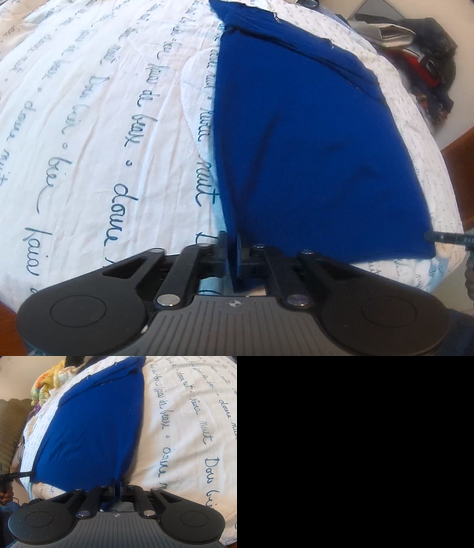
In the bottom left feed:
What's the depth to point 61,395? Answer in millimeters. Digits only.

606

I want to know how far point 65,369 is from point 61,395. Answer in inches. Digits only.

14.4

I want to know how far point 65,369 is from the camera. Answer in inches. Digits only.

27.0

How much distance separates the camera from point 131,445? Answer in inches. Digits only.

6.9

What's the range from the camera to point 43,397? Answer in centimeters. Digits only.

80.3

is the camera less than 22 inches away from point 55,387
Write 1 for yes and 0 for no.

0

